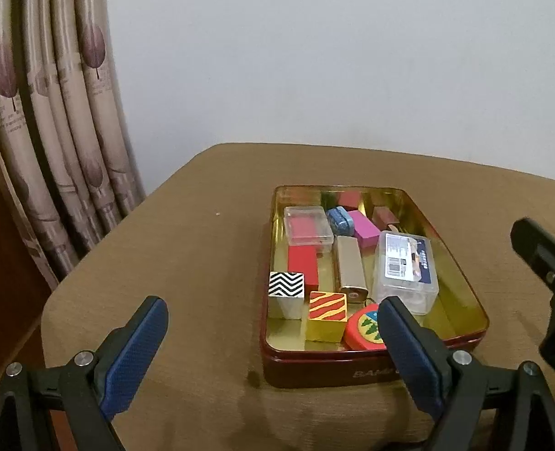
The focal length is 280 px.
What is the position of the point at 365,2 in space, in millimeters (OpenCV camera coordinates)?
(183, -450, 419)

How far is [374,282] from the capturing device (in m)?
0.26

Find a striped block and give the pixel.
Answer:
[326,316]

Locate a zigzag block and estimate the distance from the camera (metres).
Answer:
[286, 292], 0.231 metres

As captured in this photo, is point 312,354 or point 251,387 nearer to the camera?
point 312,354

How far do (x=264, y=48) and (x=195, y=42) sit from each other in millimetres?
176

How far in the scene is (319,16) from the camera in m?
0.47

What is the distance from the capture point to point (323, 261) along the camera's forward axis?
314 mm

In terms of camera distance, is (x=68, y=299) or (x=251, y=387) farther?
(x=68, y=299)

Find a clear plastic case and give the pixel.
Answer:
(406, 272)

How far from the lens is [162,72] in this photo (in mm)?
619

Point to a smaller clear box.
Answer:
(308, 225)

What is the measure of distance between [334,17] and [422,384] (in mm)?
628

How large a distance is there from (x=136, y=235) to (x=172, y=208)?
0.08 meters

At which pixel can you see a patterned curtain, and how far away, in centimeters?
(60,103), 50.9 centimeters

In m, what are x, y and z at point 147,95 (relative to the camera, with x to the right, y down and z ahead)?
(-0.364, -0.363, 0.666)

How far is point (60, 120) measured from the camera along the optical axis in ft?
1.72

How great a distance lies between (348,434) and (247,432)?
7.6 centimetres

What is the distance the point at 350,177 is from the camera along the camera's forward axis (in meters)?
0.51

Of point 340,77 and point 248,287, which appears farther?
point 340,77

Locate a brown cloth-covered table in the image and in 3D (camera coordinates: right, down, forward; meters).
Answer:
[193, 258], at (-0.103, 0.041, 0.333)

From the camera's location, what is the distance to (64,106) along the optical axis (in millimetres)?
535

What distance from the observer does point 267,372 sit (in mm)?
187
